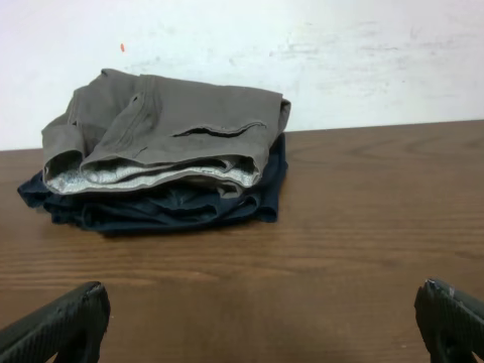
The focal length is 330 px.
> Would you say the grey garment at <150, 130> is left or right of the gripper?
Confirmed: left.
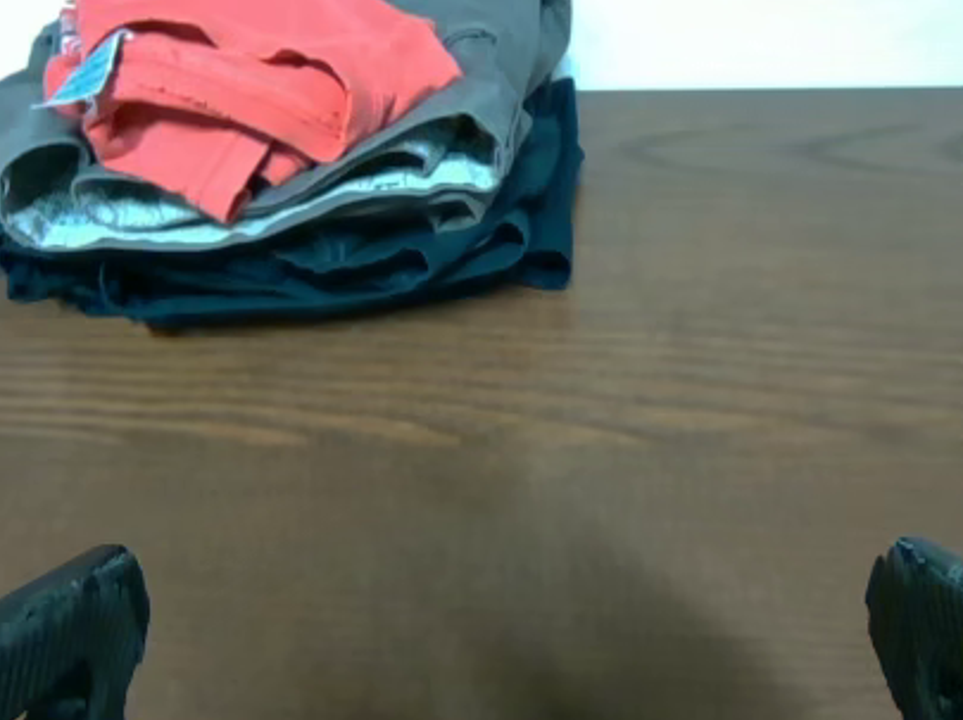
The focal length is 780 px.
> Would you say the small tag at <84, 84> is left or right of the gripper?
Confirmed: left.
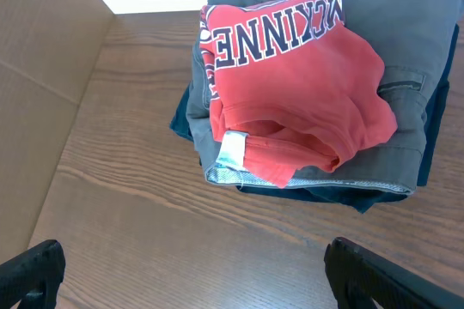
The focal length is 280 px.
> Would you say the small tag at <232, 149> is left or right of the gripper?
Confirmed: right.
